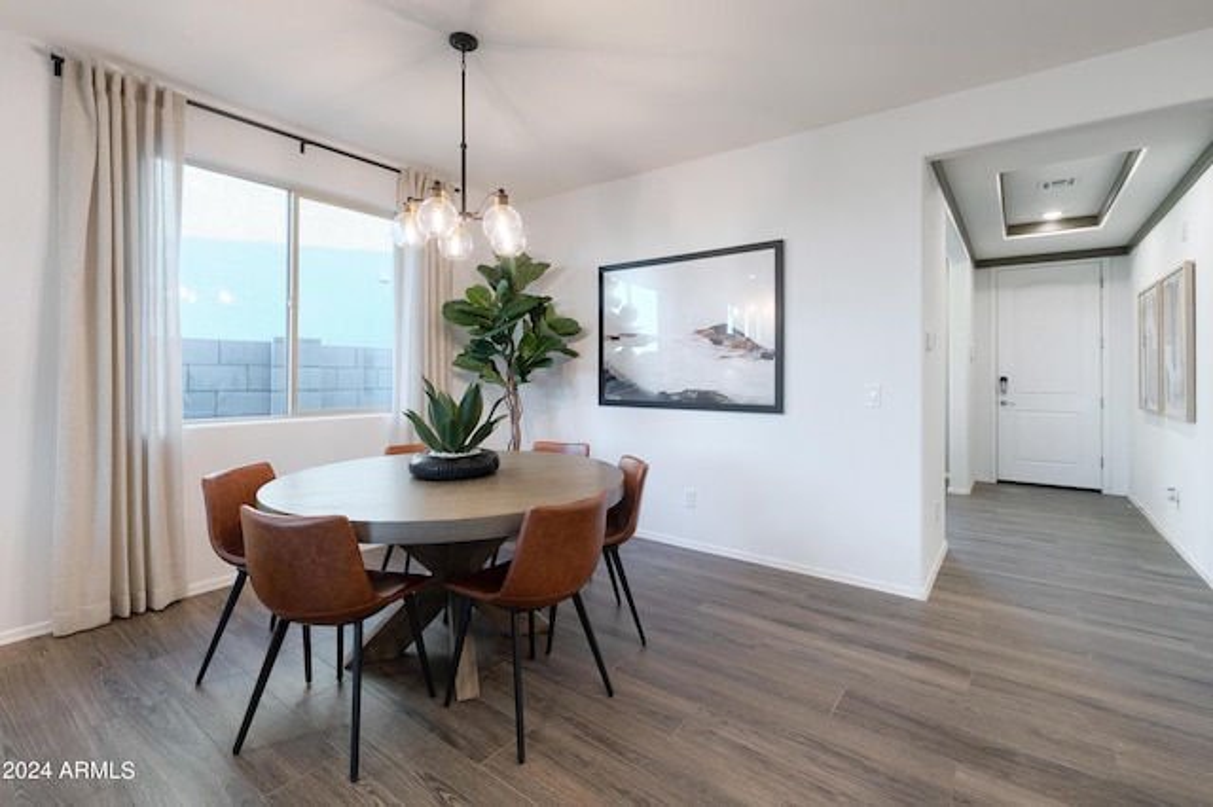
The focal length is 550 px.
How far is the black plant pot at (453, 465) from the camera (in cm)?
227.0
